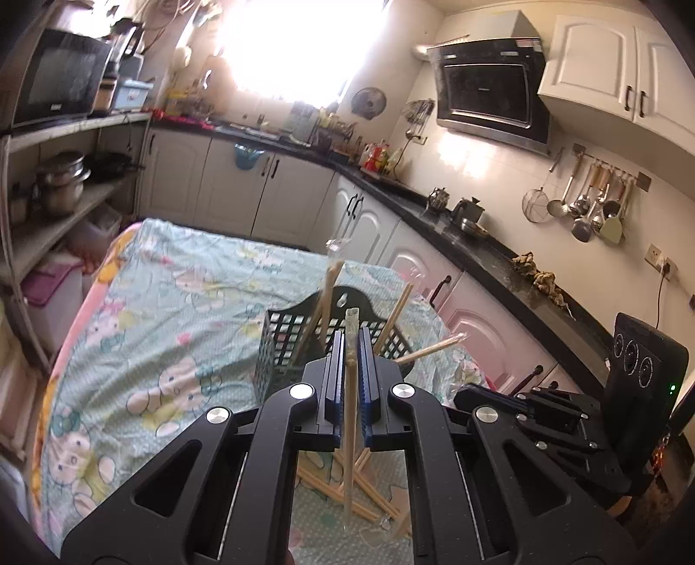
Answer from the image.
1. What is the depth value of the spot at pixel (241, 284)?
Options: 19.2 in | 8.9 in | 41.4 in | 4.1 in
19.2 in
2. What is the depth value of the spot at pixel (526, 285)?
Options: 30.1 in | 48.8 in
30.1 in
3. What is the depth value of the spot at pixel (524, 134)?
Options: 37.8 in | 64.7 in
37.8 in
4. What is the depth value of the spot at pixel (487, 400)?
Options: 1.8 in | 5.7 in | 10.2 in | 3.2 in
5.7 in
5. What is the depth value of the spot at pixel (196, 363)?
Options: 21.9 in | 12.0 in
12.0 in
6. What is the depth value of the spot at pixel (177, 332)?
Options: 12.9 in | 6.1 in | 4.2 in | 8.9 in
12.9 in
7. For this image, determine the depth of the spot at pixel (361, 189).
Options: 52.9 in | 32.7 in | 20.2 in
52.9 in
